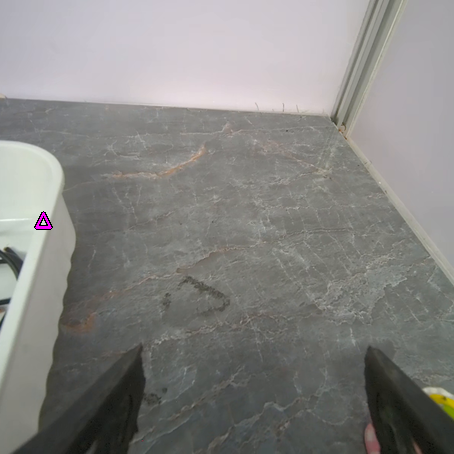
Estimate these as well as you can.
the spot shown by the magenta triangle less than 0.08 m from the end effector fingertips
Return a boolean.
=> False
